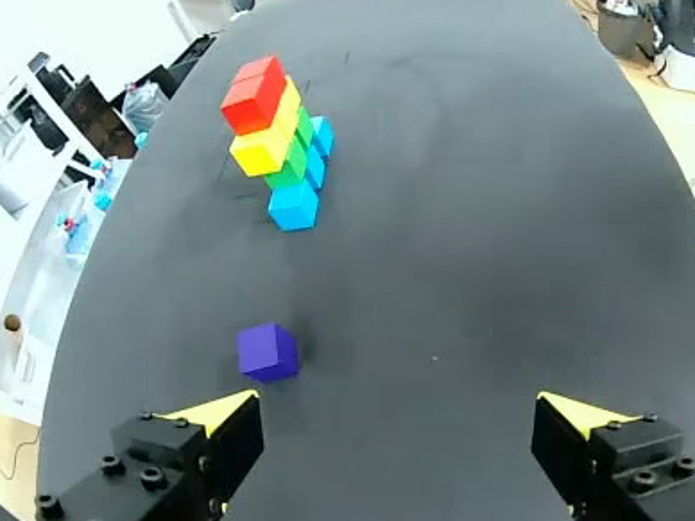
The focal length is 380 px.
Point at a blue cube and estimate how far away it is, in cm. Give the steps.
Position in the image: (292, 206)
Opposite edges: (287, 187), (301, 228)
Size in the image = √((301 - 287)² + (228 - 187)²) = 43 px
True size ≈ 3.6 cm
Distance from the camera = focal length · true size / size in the image = 380 · 3.6 / 43 = 31.8 cm
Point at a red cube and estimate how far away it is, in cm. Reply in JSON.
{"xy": [253, 99], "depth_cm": 22.9}
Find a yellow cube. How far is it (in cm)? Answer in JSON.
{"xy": [260, 153], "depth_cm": 25.3}
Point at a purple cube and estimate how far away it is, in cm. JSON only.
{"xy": [267, 350], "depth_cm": 23.0}
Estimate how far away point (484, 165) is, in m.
0.308
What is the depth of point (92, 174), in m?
1.271
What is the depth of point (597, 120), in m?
0.311
